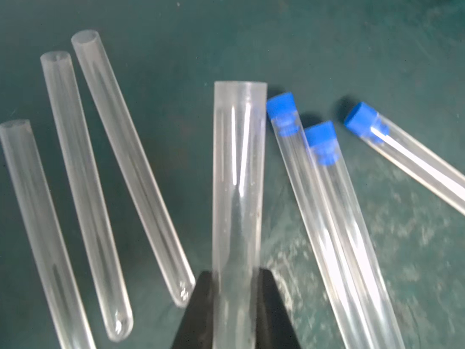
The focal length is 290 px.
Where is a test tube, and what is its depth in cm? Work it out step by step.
Pixel: (62, 295)
Endpoints: (36, 263), (67, 254)
Size in pixels = sqrt((67 - 36)^2 + (263 - 254)^2) = 32 px
Physical size: about 1.8 cm
Depth = focal length * physical size / size in pixels = 290 * 1.8 / 32 = 16.3 cm
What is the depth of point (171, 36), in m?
0.164
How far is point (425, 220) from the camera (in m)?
0.155
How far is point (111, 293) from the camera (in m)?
0.156
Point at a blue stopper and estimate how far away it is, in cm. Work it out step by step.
Pixel: (321, 135)
Endpoints: (317, 124), (330, 164)
Size in pixels = sqrt((330 - 317)^2 + (164 - 124)^2) = 42 px
Physical size: about 2.2 cm
Depth = focal length * physical size / size in pixels = 290 * 2.2 / 42 = 15.2 cm
